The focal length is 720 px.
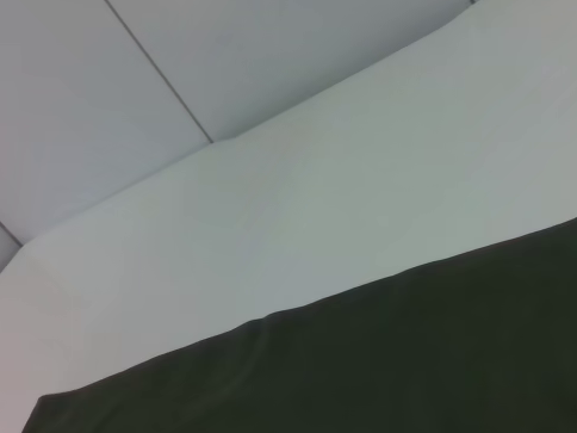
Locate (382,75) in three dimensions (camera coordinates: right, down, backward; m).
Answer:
(0.111, -0.167, -0.849)

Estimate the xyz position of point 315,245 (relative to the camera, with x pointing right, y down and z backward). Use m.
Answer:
(0.022, 0.024, -0.604)

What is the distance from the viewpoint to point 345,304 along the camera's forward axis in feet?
1.659

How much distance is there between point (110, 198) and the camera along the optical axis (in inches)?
43.99

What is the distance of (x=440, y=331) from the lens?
42.2 centimetres

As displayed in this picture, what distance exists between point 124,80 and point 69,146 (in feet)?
0.503

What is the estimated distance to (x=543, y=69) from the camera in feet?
2.020

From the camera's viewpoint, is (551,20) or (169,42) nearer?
(551,20)

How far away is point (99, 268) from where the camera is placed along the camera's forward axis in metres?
0.889

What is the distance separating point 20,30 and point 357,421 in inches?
30.59

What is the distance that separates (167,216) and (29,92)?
304 millimetres

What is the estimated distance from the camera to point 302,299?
1.798 feet

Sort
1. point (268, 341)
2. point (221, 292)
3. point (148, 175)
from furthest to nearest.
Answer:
point (148, 175), point (221, 292), point (268, 341)

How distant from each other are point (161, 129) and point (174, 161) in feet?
0.183

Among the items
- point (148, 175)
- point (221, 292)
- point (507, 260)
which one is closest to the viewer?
point (507, 260)

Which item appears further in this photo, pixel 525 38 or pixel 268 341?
pixel 525 38

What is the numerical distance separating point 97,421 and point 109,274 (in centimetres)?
29.0

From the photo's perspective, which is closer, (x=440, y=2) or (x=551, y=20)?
(x=551, y=20)

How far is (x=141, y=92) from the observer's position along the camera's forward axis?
995 mm

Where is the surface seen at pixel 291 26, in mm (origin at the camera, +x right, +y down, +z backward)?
(4, -237, -898)

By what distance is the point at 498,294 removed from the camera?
1.372 ft

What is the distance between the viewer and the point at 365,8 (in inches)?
34.19

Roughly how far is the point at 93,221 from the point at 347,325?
2.232 ft
